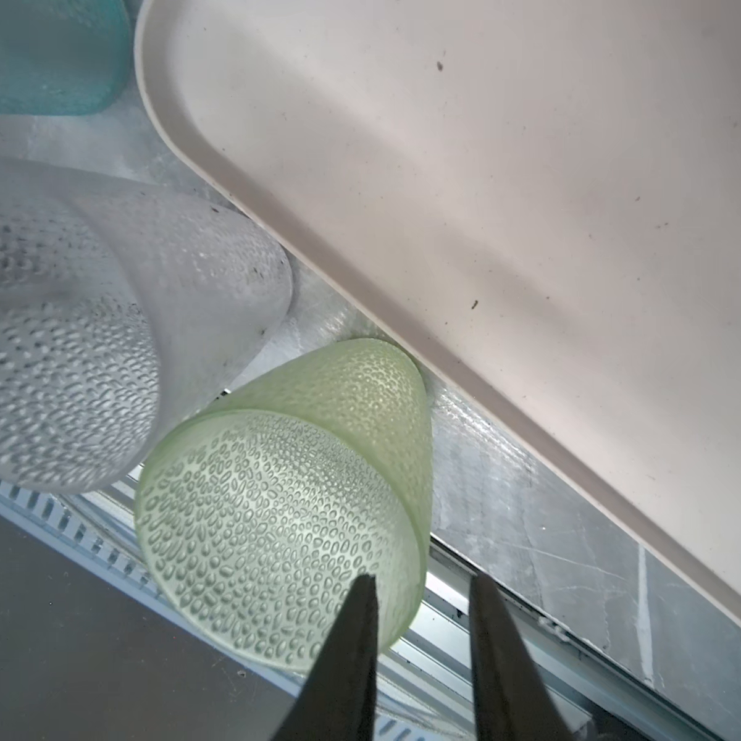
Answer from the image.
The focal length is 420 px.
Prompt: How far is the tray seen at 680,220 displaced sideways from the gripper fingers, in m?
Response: 0.097 metres to the right

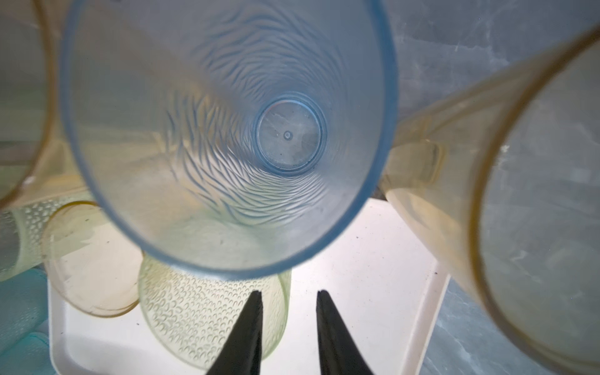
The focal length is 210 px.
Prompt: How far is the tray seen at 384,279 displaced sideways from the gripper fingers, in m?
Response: 0.086 metres to the right

